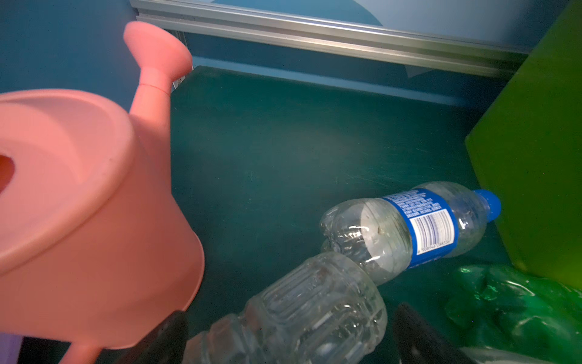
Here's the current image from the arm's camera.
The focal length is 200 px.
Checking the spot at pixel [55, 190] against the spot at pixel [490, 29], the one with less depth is the spot at pixel [55, 190].
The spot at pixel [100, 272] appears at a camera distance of 0.08 m.
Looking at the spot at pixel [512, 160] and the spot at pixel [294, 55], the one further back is the spot at pixel [294, 55].
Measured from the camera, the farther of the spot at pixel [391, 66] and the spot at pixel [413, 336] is the spot at pixel [391, 66].
